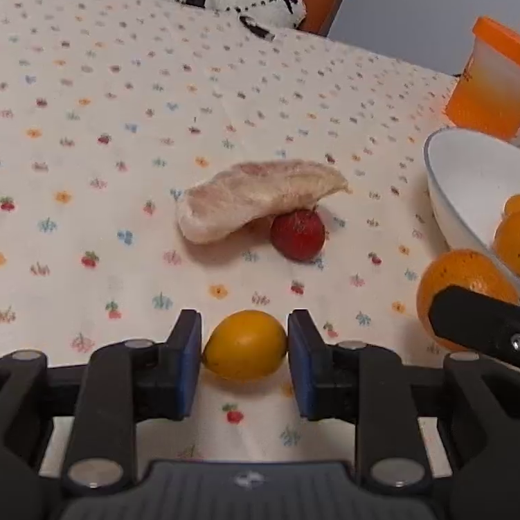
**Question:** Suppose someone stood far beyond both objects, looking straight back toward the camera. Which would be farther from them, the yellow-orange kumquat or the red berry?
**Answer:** the yellow-orange kumquat

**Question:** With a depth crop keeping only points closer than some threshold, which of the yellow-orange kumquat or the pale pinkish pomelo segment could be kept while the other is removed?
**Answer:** the yellow-orange kumquat

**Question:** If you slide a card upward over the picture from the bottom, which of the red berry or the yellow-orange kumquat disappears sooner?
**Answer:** the yellow-orange kumquat

